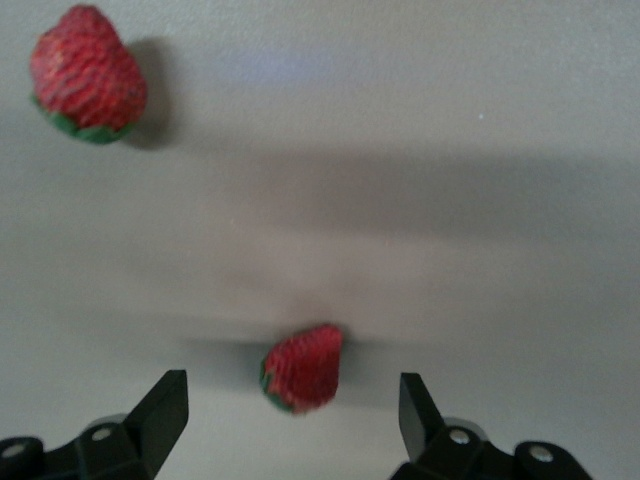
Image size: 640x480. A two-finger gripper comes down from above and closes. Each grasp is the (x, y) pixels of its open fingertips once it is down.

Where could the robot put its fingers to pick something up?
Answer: [[239, 351], [366, 369]]

